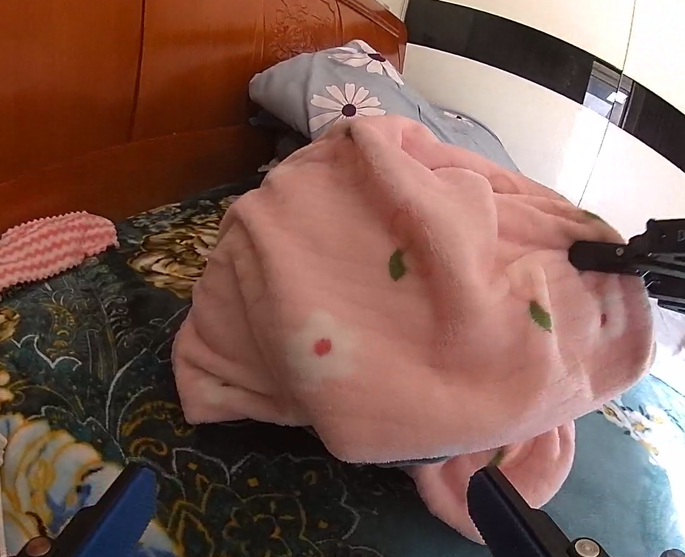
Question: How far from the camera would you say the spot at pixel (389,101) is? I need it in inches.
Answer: 26.0 in

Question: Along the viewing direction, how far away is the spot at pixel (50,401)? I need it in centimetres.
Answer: 21.2 cm

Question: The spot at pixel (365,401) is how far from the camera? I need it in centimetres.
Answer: 16.0 cm

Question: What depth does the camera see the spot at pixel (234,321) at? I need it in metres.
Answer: 0.231 m

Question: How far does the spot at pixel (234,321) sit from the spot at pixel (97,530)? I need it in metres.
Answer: 0.176 m

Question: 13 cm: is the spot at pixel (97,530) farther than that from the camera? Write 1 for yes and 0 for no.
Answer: 0

